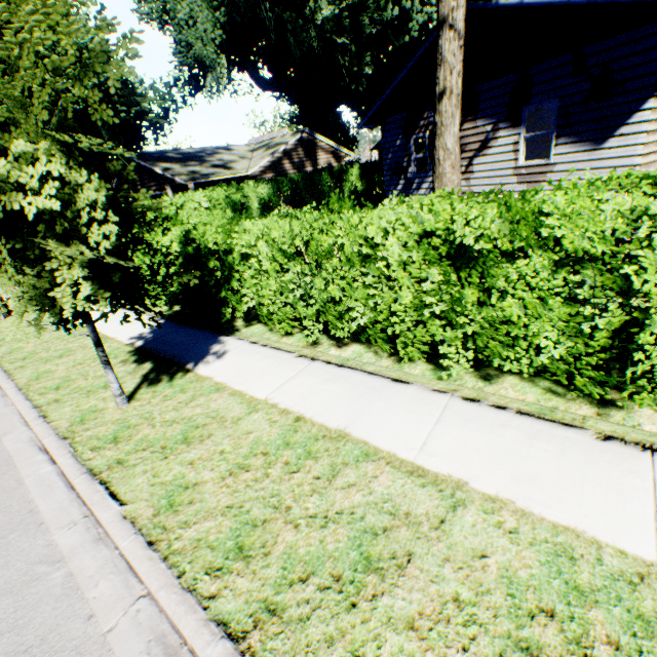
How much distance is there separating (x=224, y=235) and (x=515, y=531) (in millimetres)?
6285

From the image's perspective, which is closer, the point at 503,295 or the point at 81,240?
the point at 81,240

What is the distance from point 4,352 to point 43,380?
3175 mm

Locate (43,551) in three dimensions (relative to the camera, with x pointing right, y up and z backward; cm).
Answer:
(-274, -215, -316)

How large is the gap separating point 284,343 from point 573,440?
4.42 meters

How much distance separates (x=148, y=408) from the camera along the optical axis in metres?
4.89

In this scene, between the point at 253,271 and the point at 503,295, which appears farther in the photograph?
the point at 253,271

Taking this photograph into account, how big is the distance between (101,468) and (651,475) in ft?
18.1

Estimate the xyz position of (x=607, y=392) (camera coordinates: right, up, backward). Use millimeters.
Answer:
(3218, -741, -3793)

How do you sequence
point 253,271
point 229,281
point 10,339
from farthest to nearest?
point 229,281, point 253,271, point 10,339

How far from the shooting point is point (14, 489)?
13.1 ft

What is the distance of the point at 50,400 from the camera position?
558 centimetres

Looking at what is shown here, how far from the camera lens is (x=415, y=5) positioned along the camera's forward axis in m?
24.1

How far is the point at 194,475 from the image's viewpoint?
3.55 metres

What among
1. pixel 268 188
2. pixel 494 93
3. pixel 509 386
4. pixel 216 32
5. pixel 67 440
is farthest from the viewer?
pixel 216 32

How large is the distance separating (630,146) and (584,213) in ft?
24.8

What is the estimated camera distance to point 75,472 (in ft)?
12.8

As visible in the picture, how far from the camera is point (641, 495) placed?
261 centimetres

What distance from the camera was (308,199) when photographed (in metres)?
18.6

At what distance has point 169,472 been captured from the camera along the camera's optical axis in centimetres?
365

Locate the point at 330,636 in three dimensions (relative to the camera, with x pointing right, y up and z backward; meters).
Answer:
(0.01, -2.00, -2.13)

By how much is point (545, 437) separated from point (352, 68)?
28.7m
